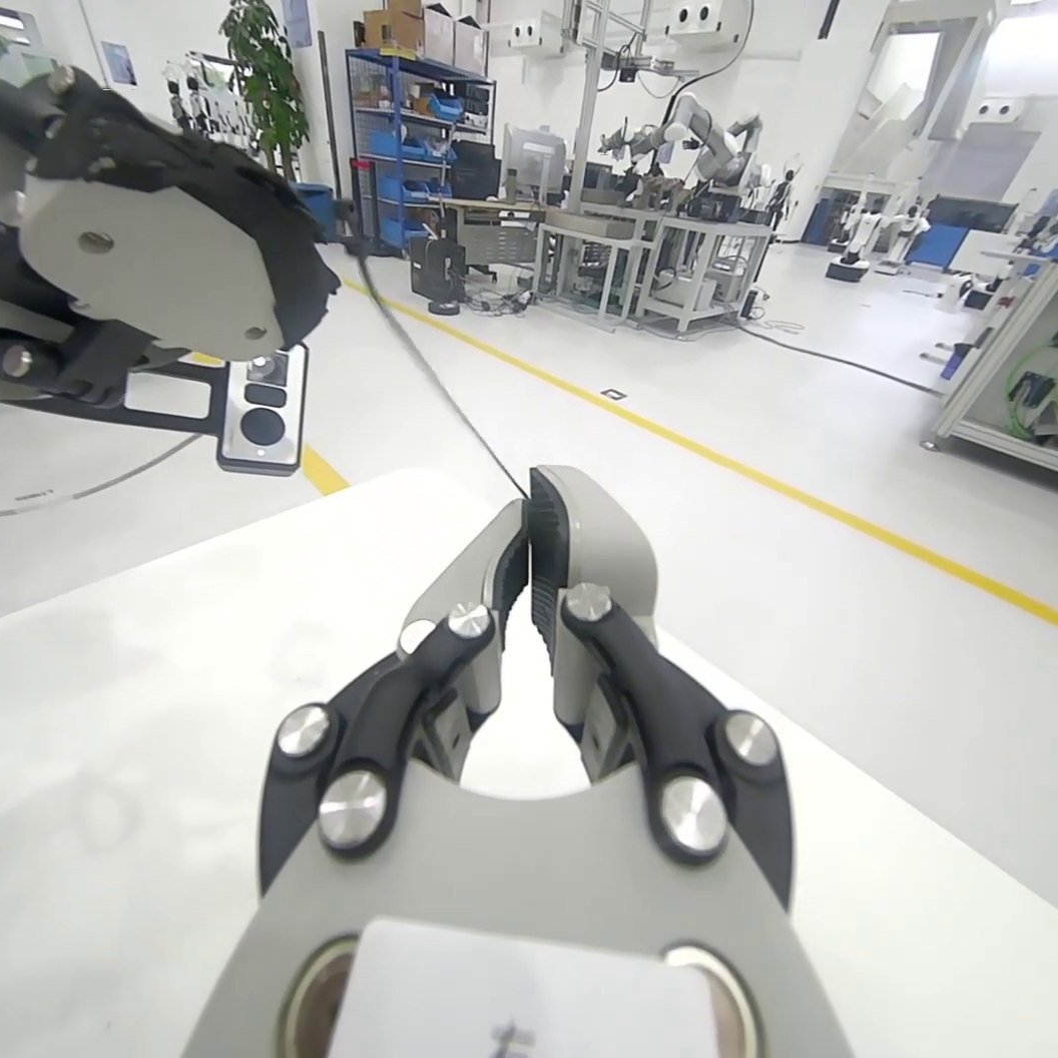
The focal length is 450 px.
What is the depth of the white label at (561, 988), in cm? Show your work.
Real size ≈ 3.5 cm
Edge pixels: (346, 988), (713, 988)
Size in pixels = 713 - 346 = 367 px
Distance = focal length · real size / size in pixels = 450 · 3.5 / 367 = 4.3 cm
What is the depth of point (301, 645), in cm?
37.0
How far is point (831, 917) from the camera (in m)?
0.269
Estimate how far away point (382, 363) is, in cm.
255.4
